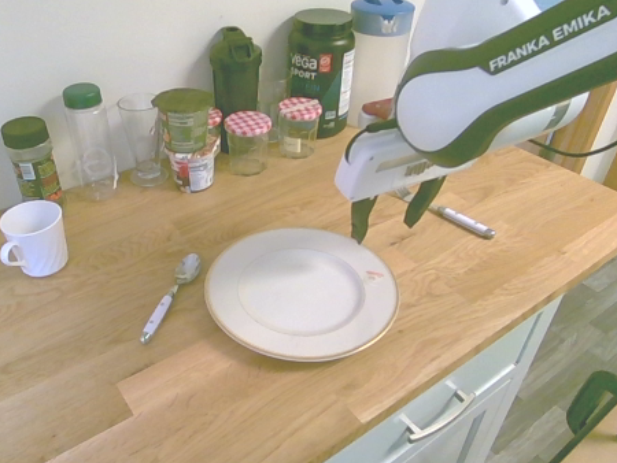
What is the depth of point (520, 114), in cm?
39.9
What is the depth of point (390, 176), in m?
0.628
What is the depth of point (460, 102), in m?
0.423
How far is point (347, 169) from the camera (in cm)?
61.0
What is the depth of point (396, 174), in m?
0.632
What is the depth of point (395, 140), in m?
0.595
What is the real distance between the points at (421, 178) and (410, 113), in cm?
21.2
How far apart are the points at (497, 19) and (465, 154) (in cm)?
14.2
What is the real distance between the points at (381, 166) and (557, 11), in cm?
26.8
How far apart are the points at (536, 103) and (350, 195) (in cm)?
25.6
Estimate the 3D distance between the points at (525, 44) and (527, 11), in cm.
12.3
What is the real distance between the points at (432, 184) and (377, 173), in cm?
11.8
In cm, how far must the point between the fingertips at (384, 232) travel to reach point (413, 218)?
4.4
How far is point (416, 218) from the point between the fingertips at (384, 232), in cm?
4.6
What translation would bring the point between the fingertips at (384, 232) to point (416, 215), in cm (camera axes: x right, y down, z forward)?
4.1, -2.2, -0.7
